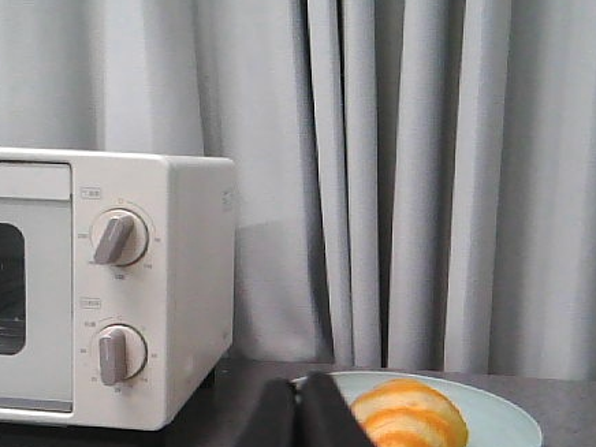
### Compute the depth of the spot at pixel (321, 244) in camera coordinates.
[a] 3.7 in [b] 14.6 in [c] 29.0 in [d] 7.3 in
c

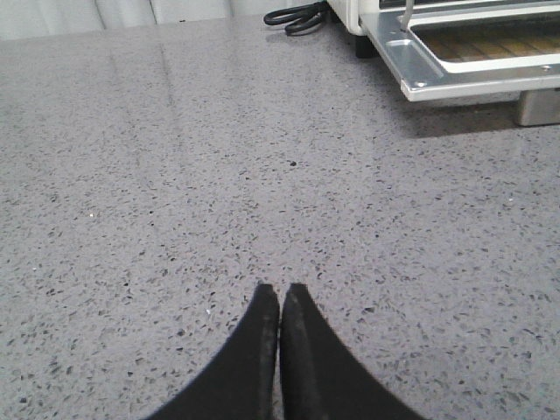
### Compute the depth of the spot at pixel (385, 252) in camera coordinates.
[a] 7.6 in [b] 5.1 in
a

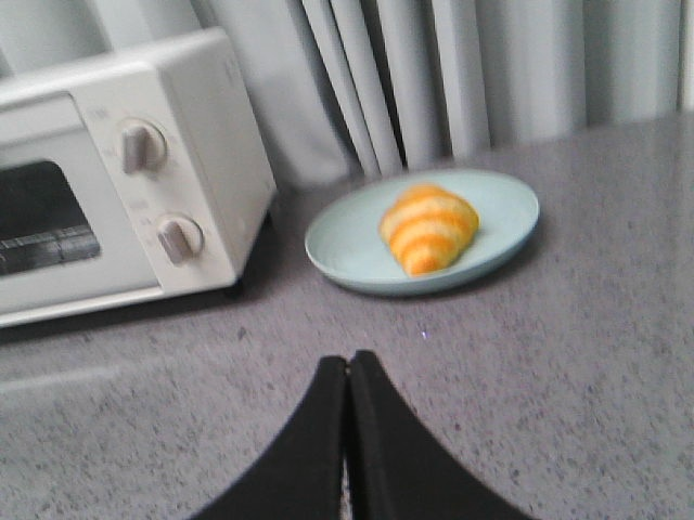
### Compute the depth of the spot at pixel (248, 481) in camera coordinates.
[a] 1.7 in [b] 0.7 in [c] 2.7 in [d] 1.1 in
c

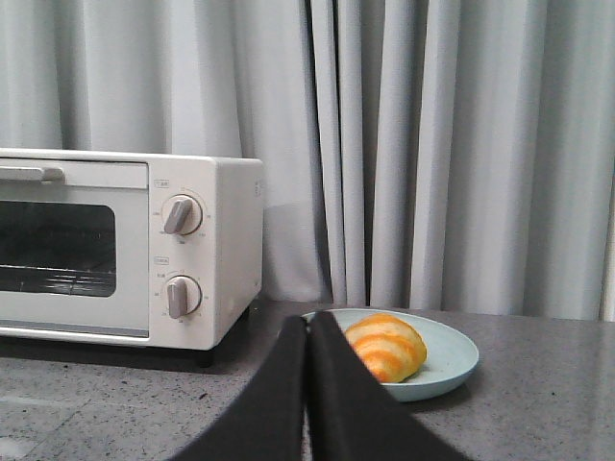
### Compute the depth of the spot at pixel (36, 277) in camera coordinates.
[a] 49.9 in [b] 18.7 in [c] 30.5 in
b

